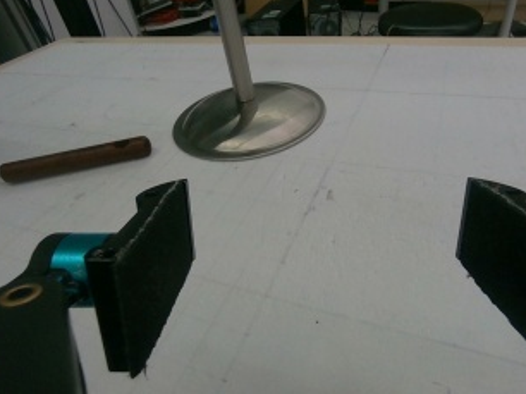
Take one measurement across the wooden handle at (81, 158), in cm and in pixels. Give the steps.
Physical size ~ 12.7 cm
Endpoints: (1, 175), (149, 145)
Apparent size = sqrt((149 - 1)**2 + (175 - 145)**2) = 151 px
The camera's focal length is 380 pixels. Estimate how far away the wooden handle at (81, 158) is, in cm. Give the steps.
Depth = focal length * physical size / apparent size = 380 * 12.7 / 151 = 32.0 cm
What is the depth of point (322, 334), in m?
0.182
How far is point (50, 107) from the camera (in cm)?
45.0
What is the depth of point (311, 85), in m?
0.402
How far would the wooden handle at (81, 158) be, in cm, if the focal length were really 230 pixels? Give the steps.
Depth = focal length * physical size / apparent size = 230 * 12.7 / 151 = 19.3 cm
